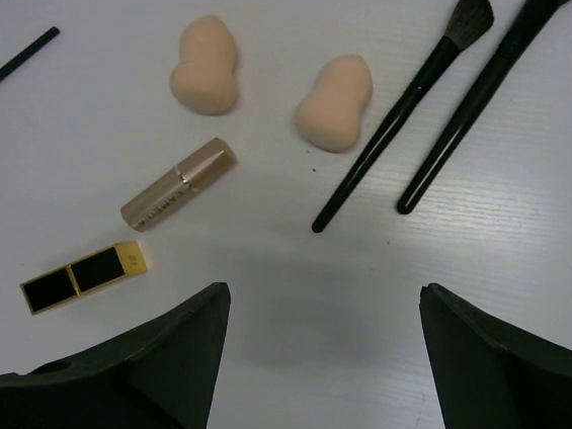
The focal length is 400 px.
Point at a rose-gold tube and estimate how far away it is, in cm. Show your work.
Location: (179, 184)
Endpoints: (127, 224), (229, 148)
Apparent size = sqrt((229 - 127)^2 + (224 - 148)^2) = 127 px
Real size: about 8.3 cm
Depth = focal length * real size / apparent size = 400 * 8.3 / 127 = 26.1 cm
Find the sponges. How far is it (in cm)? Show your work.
Location: (207, 65)
Endpoints: (203, 16), (203, 113)
Apparent size = 113 - 16 = 97 px
Real size: about 5.6 cm
Depth = focal length * real size / apparent size = 400 * 5.6 / 97 = 23.1 cm
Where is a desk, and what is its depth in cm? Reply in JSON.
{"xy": [547, 240], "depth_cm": 24.4}
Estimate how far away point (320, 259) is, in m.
0.259
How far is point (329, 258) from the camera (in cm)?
25.8
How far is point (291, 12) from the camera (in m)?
0.253
